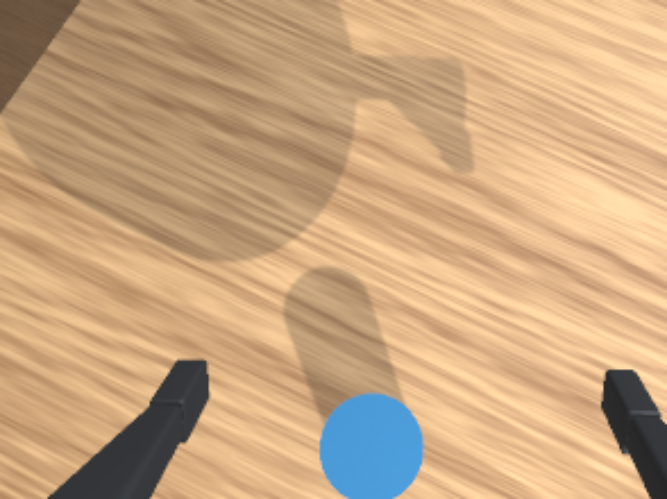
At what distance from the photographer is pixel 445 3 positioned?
27.7 cm

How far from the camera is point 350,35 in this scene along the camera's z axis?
0.276 meters

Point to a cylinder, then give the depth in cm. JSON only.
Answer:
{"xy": [370, 447], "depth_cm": 19.0}

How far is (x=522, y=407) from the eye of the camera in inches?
9.43

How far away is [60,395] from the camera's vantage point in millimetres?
252

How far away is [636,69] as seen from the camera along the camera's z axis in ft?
0.867

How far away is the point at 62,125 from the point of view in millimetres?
275

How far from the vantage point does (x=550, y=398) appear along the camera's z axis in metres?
0.239

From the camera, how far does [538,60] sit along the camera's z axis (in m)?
0.268
